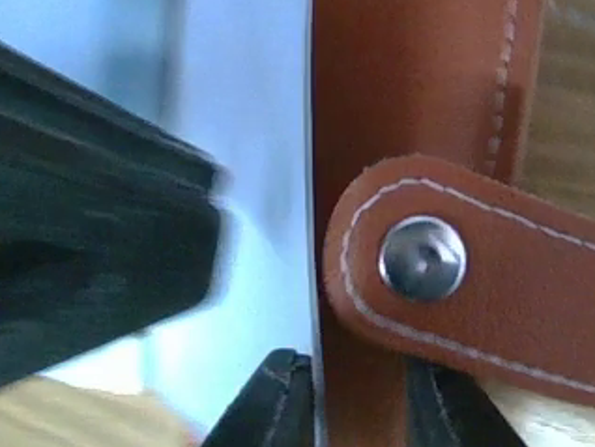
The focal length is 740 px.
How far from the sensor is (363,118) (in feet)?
0.34

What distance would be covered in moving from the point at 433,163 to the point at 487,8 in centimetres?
2.6

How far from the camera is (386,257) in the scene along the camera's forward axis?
0.266 feet

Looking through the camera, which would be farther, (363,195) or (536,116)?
(536,116)

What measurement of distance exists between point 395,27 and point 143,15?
0.06 meters

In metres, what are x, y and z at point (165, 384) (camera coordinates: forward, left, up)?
(0.157, 0.027, -0.032)

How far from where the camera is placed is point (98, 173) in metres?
0.09

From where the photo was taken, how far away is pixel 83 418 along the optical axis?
173 mm

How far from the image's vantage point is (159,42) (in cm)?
13.5

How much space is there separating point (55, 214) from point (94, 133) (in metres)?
0.02

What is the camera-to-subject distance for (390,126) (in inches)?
4.04

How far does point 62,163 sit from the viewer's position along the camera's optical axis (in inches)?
3.28

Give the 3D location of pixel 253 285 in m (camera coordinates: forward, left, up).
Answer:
(0.120, 0.007, -0.010)

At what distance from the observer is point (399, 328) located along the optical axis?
83mm

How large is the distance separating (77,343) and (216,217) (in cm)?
2.3

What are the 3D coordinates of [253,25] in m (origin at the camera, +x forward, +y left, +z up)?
(0.115, 0.007, 0.032)

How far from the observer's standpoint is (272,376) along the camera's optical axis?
0.280ft

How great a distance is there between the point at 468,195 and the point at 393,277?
0.48 inches

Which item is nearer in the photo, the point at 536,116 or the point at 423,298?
the point at 423,298

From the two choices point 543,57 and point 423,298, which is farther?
point 543,57
